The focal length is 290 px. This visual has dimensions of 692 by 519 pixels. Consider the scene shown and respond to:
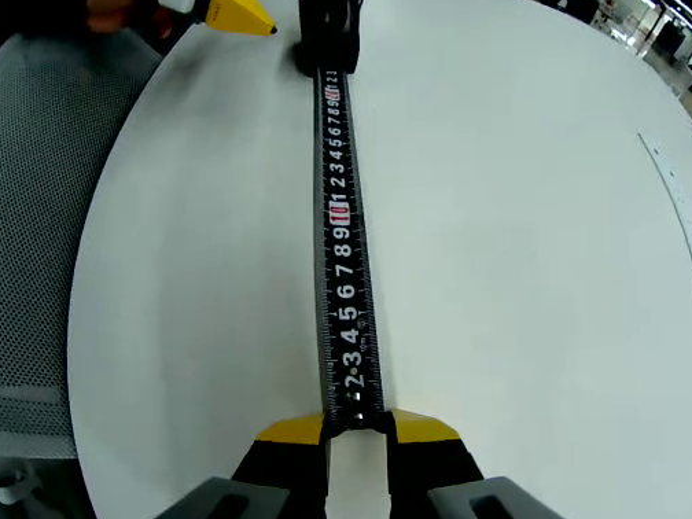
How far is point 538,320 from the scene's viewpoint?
0.132 metres

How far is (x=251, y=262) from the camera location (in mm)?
149

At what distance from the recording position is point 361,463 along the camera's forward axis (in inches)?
4.43

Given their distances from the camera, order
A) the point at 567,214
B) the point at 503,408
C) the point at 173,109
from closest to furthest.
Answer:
the point at 503,408
the point at 567,214
the point at 173,109

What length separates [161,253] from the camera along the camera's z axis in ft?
0.506

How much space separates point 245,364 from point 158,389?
5.9cm

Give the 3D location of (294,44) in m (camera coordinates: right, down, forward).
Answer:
(-0.051, -0.213, 0.227)

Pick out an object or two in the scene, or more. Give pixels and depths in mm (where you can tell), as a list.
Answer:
- numbered blade (341, 229): 144 mm
- case (327, 15)

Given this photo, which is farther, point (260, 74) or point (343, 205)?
point (260, 74)

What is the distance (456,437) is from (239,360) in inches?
4.13

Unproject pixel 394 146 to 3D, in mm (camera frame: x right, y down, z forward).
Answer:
(30, -72, 172)

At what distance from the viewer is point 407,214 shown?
0.509 feet

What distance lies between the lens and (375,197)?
0.160 metres

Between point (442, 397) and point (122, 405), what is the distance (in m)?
0.185

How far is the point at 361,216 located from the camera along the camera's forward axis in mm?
149

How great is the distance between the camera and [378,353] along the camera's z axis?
12.3cm

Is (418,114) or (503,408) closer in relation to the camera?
(503,408)

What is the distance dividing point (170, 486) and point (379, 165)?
23.0cm
